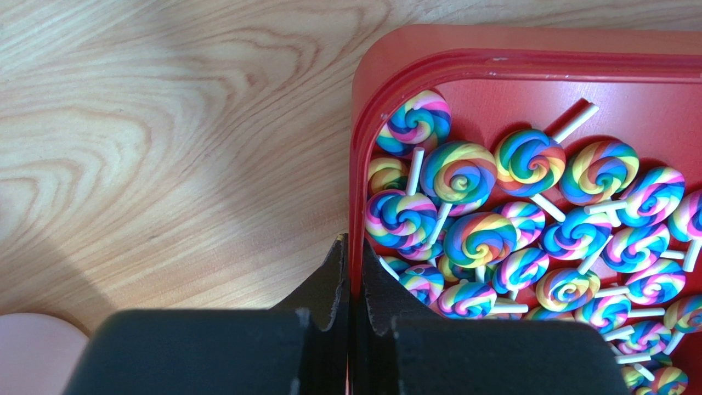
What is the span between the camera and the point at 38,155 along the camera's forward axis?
0.435ft

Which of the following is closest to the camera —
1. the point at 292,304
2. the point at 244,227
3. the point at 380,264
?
the point at 292,304

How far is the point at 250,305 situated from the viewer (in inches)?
7.11

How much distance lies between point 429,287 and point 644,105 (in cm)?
10.8

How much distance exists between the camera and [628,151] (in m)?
0.135

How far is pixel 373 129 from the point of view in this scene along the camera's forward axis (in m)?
0.088

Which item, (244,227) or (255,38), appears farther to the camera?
(244,227)

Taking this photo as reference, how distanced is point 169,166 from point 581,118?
0.160 m

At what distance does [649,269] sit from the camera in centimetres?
16.3

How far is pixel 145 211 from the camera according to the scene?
14.9 cm

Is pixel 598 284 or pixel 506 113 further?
pixel 598 284

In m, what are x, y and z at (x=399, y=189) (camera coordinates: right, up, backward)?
(0.017, 0.004, -0.136)

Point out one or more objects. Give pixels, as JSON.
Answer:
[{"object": "red bin", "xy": [494, 61]}]

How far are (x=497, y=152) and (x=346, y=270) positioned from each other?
75 millimetres

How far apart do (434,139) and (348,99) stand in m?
0.038

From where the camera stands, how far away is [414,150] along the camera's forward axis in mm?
128

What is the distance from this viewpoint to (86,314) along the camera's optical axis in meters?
0.168

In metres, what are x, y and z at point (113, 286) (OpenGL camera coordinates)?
(-0.112, -0.040, -0.163)
